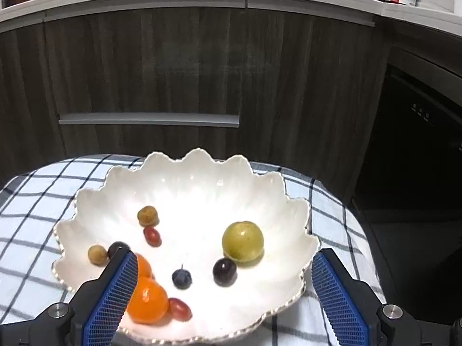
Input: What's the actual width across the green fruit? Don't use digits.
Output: Five centimetres
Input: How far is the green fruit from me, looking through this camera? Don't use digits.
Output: Thirty-one centimetres
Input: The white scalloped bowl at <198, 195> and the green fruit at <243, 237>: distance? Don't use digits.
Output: Twelve centimetres
